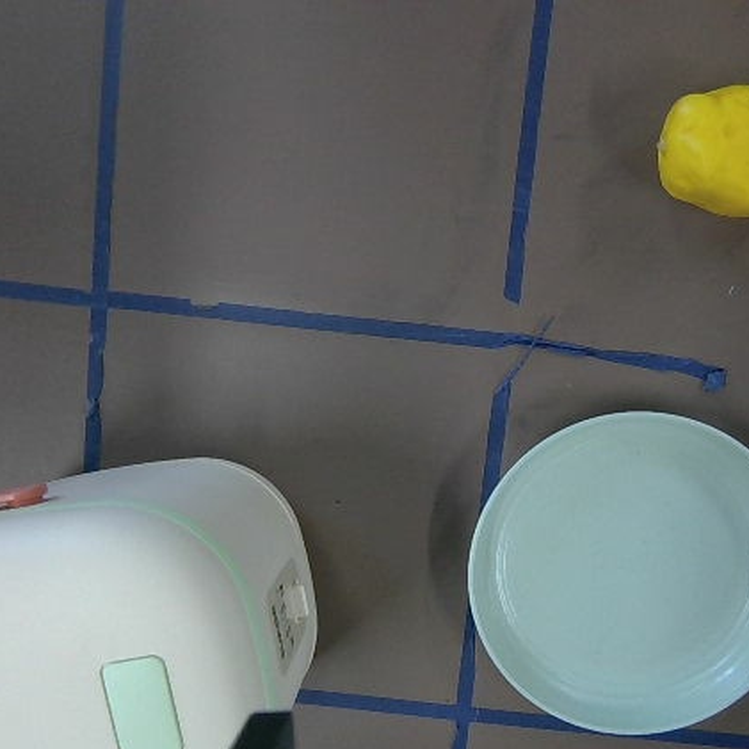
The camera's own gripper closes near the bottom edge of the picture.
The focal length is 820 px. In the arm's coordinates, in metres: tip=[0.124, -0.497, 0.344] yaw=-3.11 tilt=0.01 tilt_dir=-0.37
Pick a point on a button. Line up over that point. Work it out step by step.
Button: pixel (137, 685)
Going straight down, the gripper lands at: (509, 478)
Offset right in the image: about -0.153 m
Offset up in the image: about -0.057 m
Image right, in the arm's axes = (cos(yaw), sin(yaw)) = (cos(-3.11), sin(-3.11)) = (-1.000, -0.032)
Image up, in the arm's axes = (-sin(yaw), cos(yaw)) = (0.032, -1.000)
Move = offset right * image right + offset up * image up = -0.153 * (-1.000, -0.032) + (-0.057) * (0.032, -1.000) = (0.151, 0.062) m
Goal = tip + move = (0.124, -0.497) + (0.151, 0.062) = (0.275, -0.435) m
Length of the move = sqrt(0.151^2 + 0.062^2) = 0.163 m
Lined up before moving (within 0.02 m)? 0.163 >= 0.02, so no
